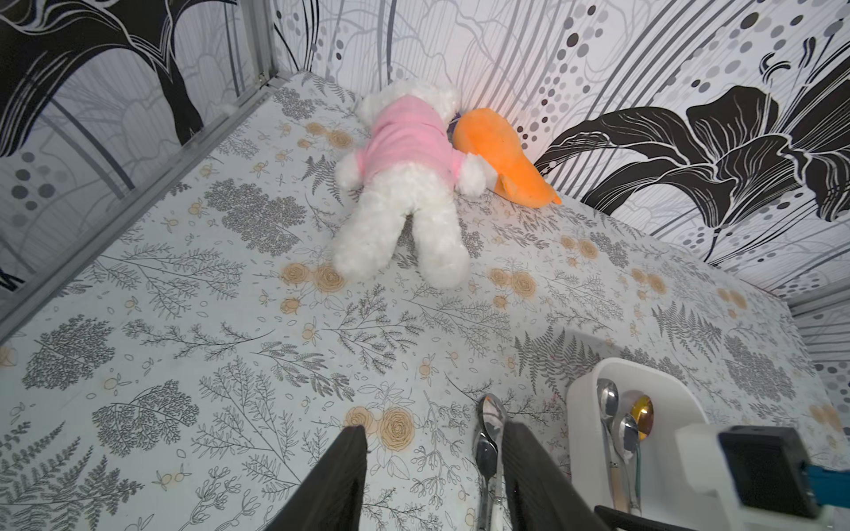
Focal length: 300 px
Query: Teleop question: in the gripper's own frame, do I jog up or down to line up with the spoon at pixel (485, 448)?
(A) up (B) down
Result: (B) down
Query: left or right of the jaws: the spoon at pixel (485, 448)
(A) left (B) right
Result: (B) right
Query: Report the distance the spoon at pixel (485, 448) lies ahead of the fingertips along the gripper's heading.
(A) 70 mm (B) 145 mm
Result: (B) 145 mm
